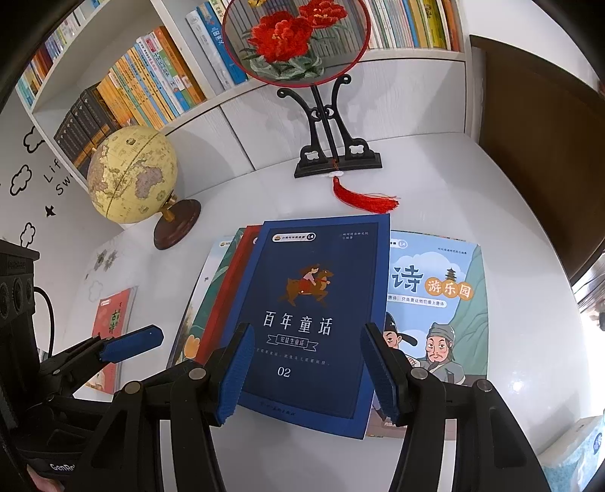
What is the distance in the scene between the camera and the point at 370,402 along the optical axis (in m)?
0.159

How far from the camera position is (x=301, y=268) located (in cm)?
25.0

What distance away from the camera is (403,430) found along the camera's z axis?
150mm

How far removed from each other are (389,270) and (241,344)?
0.595 feet

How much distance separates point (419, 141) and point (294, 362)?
1.463 feet

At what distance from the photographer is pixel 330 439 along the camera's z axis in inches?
6.94

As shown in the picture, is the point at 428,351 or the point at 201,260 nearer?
the point at 428,351

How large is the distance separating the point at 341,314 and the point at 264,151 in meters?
0.385

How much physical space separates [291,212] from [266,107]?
21.7 cm

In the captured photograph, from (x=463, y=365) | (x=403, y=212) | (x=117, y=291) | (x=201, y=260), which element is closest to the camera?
(x=463, y=365)

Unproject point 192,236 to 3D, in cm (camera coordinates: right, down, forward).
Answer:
(-22.2, -6.2, 41.5)

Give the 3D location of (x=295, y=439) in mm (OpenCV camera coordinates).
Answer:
(-10, 168, 184)

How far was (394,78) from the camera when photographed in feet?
0.958

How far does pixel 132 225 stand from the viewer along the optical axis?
0.577m

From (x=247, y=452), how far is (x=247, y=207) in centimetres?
37.7

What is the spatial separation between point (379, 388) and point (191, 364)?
92 mm

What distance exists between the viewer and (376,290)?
0.207 metres

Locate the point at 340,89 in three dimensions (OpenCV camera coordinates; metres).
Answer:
(0.062, -0.320, 0.324)

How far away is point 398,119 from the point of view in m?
0.363

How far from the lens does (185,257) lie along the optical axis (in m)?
0.387

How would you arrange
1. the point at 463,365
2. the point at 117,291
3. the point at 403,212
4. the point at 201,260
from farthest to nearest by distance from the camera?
the point at 117,291 → the point at 201,260 → the point at 403,212 → the point at 463,365

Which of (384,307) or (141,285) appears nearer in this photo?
(384,307)

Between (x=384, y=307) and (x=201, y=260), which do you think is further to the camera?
(x=201, y=260)
